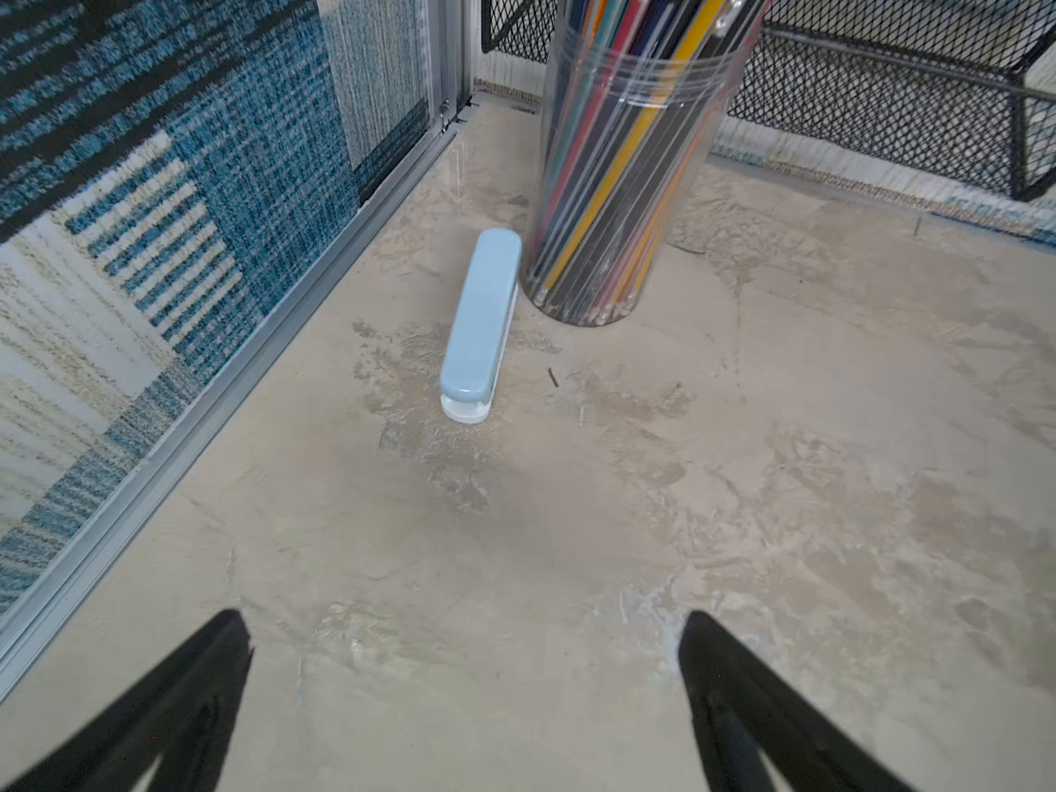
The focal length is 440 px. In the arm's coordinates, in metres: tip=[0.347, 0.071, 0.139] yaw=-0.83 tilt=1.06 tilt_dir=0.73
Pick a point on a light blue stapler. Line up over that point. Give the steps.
Light blue stapler: at (481, 321)
Going straight down, the gripper lands at: (467, 671)
Gap right in the picture ≈ 0.008 m
Gap up in the picture ≈ 0.159 m
Picture right, in the arm's axes = (cos(yaw), sin(yaw)) = (cos(-0.83), sin(-0.83)) = (0.675, -0.738)
Picture up, in the arm's axes = (-sin(yaw), cos(yaw)) = (0.738, 0.675)
Move = gap right × picture right + gap up × picture up = 0.008 × (0.675, -0.738) + 0.159 × (0.738, 0.675) = (0.123, 0.101) m
Target = tip + move = (0.347, 0.071) + (0.123, 0.101) = (0.470, 0.172) m
Length of the move = √(0.123² + 0.101²) = 0.159 m
Lined up before the move (within 0.02 m)? 0.159 ≥ 0.02, so no
